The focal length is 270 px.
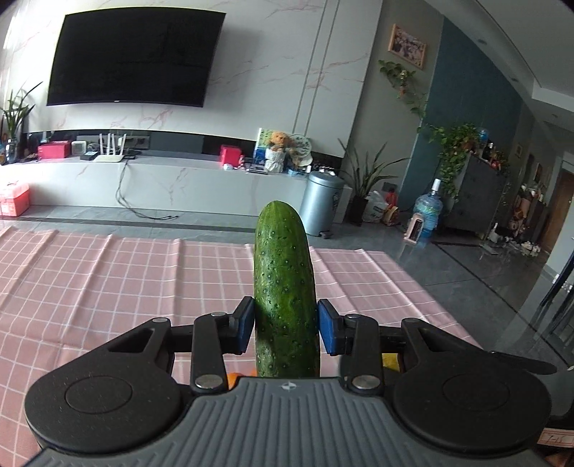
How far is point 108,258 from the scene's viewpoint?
467mm

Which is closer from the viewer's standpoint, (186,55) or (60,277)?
(60,277)

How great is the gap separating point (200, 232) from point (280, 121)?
99.6 cm

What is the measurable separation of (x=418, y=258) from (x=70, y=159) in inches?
104.17

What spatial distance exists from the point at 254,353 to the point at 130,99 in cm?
172.8

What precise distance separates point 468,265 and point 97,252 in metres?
2.613

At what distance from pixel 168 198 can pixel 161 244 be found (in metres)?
1.165

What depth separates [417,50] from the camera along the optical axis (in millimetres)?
1792

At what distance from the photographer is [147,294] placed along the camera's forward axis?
422 mm

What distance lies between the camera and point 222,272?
53.8 cm

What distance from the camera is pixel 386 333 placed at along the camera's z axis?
92mm

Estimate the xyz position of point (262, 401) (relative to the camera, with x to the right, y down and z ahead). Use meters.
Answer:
(-0.006, 0.037, 0.054)

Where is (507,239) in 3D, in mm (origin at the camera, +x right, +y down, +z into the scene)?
(3672, -27, 3375)

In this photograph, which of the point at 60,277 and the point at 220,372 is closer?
the point at 220,372

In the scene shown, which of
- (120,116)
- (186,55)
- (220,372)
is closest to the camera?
(220,372)

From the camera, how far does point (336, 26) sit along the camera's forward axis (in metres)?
1.536

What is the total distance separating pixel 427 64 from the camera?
1889mm

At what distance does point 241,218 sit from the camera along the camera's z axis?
1791 millimetres

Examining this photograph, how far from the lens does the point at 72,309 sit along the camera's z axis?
1.066 ft

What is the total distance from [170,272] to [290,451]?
1.666ft

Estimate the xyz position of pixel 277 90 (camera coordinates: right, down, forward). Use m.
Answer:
(-0.080, -1.072, 1.706)

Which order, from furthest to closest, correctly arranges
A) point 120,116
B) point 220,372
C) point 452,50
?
point 452,50, point 120,116, point 220,372

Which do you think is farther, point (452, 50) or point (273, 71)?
point (452, 50)
